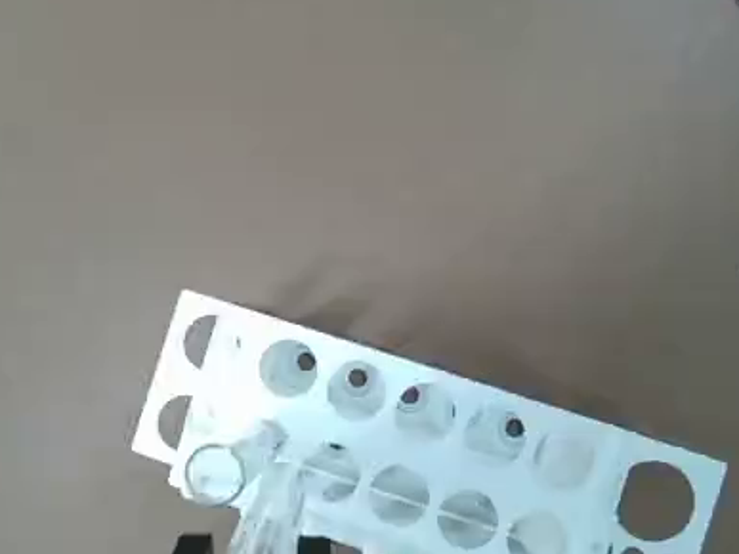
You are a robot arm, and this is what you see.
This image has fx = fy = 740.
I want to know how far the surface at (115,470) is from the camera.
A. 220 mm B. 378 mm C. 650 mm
B
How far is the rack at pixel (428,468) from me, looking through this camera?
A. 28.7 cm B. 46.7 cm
A
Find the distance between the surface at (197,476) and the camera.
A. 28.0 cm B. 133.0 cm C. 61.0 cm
A
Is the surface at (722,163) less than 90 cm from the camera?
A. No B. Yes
B
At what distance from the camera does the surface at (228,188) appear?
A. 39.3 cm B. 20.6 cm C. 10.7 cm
A
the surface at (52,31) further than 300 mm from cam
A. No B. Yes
B
